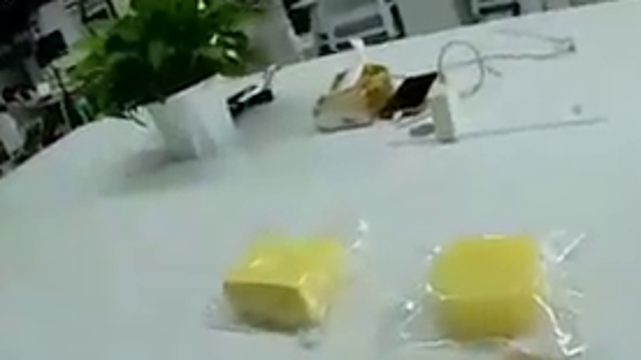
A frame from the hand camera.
I'm wondering whether the yellow wedge-shaped block @ <282, 286> is less wide than 7 centimetres.
Answer:
nope
Estimate depth: the round yellow silicone block @ <484, 275>. [centimetres] Tell me briefly.
Answer:
It's about 30.1 centimetres away.
I'm wondering how far the round yellow silicone block @ <484, 275> is from the potted plant @ <159, 59>. [centimetres] Tell me briefly.
Answer:
It comes to 63.0 centimetres.
